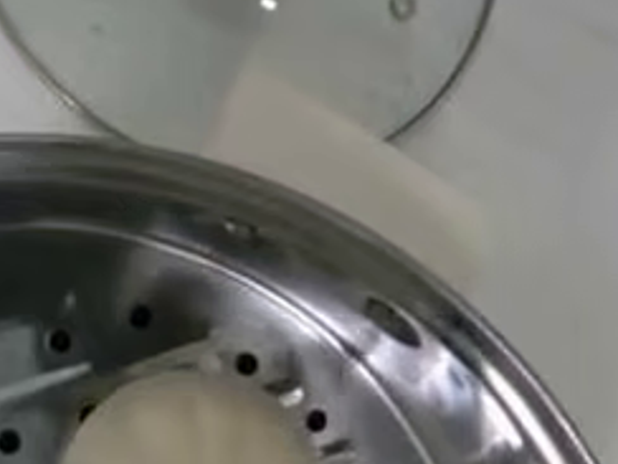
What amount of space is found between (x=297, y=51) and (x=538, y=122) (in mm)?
139

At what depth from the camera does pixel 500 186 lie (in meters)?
0.462

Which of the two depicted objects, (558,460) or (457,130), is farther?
(457,130)

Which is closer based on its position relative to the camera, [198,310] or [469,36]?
[198,310]

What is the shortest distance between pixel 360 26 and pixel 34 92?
17.0cm

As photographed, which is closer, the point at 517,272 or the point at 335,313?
the point at 335,313

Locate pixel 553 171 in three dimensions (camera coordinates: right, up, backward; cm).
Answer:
(12.7, 3.1, -47.6)

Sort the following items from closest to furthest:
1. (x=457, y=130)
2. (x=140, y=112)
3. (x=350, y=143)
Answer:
(x=350, y=143) < (x=140, y=112) < (x=457, y=130)

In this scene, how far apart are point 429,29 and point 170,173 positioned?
0.901 ft

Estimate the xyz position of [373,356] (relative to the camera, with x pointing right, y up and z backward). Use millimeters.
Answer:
(18, -37, -249)

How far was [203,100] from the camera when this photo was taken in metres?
0.408

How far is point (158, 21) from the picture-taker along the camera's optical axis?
40.8 centimetres

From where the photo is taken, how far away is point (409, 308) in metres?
0.239

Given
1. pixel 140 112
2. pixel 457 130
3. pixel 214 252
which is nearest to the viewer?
pixel 214 252

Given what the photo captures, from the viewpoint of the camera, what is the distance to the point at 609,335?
0.472m

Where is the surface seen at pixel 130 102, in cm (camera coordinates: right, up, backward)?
(-8.7, 6.2, -39.6)

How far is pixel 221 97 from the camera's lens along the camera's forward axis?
411 mm

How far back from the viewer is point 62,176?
0.210 meters

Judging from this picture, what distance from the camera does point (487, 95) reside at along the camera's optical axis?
468 mm

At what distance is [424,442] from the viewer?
25.2 centimetres

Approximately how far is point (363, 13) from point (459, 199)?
0.240 m

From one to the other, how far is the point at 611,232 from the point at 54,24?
313 mm

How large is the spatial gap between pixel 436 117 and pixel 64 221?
0.858 feet
